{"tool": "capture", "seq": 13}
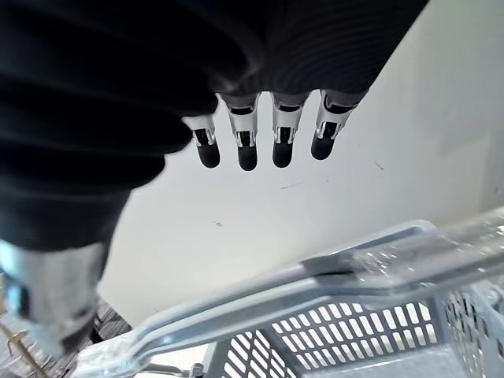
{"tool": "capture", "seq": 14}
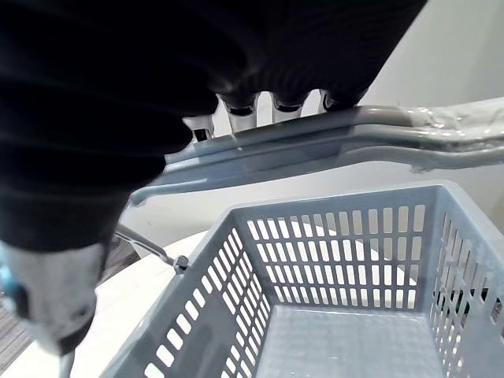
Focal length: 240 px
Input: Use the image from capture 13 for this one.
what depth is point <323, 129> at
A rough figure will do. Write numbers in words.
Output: fifteen centimetres
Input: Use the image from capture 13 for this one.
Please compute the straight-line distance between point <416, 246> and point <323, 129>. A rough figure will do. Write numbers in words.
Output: nine centimetres
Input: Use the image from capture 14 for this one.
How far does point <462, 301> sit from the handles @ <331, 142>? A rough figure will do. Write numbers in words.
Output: twenty-three centimetres
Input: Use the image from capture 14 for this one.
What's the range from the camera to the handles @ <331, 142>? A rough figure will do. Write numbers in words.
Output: eight centimetres
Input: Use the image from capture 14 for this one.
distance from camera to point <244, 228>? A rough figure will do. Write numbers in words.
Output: thirty-three centimetres
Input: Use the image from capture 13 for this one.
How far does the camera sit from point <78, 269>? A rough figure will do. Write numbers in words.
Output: eight centimetres
